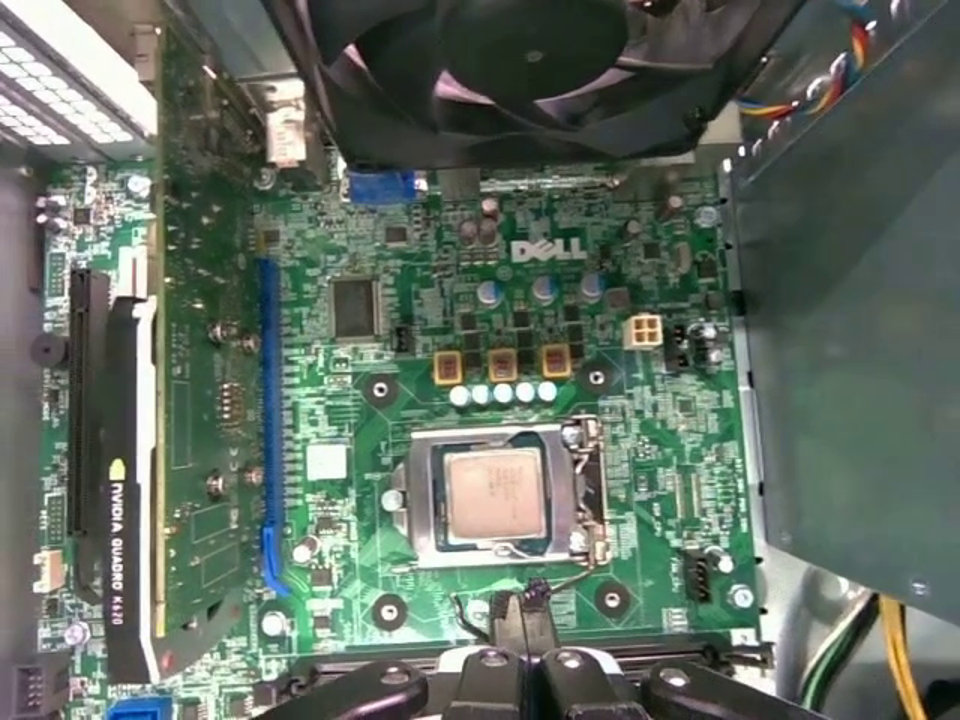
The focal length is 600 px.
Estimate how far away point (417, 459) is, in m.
0.202
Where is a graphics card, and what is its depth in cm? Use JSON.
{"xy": [122, 495], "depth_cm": 13.4}
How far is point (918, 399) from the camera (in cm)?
13.3
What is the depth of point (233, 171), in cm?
18.0
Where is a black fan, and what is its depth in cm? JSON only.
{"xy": [512, 62], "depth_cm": 11.8}
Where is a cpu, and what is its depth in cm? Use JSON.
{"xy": [492, 495], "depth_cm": 19.7}
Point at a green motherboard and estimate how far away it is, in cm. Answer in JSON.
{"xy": [660, 435], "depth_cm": 20.5}
